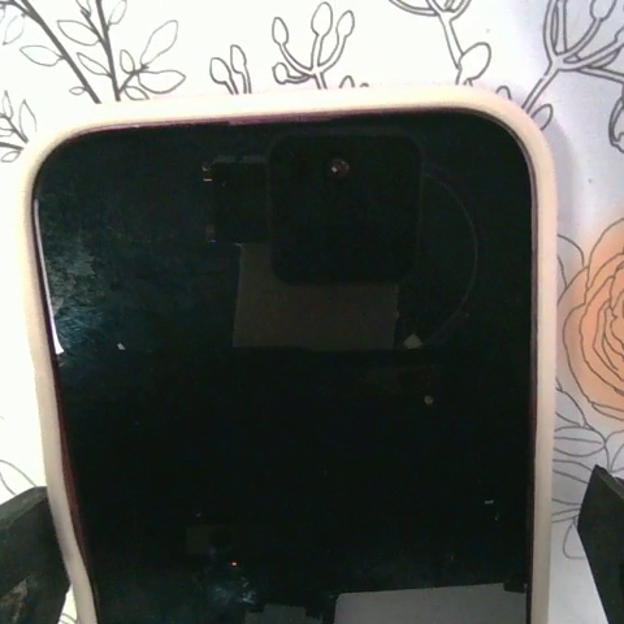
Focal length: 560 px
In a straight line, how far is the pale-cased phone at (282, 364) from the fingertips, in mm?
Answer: 29 millimetres
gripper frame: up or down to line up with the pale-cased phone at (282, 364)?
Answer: up
